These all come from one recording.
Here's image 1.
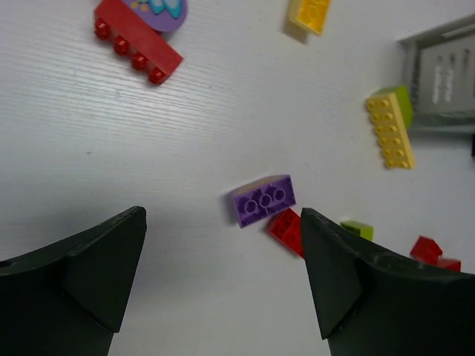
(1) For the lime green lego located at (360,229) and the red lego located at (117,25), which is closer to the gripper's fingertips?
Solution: red lego
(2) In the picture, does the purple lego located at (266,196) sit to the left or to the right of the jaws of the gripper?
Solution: right
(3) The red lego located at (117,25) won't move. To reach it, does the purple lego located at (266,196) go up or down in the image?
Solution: up
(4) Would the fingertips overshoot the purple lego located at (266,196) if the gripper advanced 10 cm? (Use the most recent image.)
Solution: yes
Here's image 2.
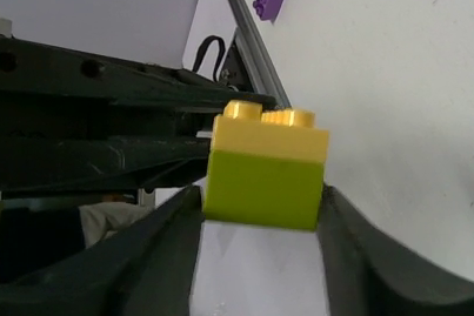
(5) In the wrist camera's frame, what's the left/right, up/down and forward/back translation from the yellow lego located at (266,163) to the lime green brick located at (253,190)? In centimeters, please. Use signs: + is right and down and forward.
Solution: (-0.4, 0.7, 0.1)
